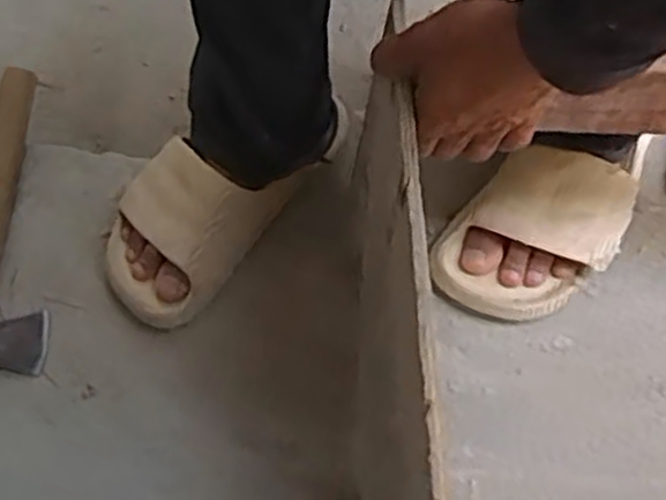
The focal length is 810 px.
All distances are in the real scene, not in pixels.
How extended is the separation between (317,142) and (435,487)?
40.3cm

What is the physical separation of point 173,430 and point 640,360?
39.9cm

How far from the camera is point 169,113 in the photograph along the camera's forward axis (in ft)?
3.08

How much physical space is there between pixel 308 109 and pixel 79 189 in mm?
245

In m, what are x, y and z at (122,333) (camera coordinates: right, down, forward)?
(-0.191, 0.075, 0.720)

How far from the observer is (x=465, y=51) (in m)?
0.48

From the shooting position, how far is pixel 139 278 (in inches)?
28.48

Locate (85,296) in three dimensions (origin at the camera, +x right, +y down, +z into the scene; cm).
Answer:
(-23.0, 4.3, 73.2)

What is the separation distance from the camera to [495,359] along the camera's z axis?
731 mm

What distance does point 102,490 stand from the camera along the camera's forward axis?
0.66m

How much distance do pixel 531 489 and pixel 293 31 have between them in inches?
16.13

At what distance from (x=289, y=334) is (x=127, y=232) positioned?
17.5 cm

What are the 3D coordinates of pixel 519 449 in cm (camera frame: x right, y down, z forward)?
(14.7, 16.1, 70.4)

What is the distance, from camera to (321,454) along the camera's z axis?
0.69 meters

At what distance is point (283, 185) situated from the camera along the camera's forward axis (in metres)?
0.76

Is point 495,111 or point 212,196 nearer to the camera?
point 495,111

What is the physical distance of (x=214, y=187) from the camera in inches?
28.55

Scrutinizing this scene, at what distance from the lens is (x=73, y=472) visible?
661 mm

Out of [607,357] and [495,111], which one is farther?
[607,357]

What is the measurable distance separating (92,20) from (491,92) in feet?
2.17
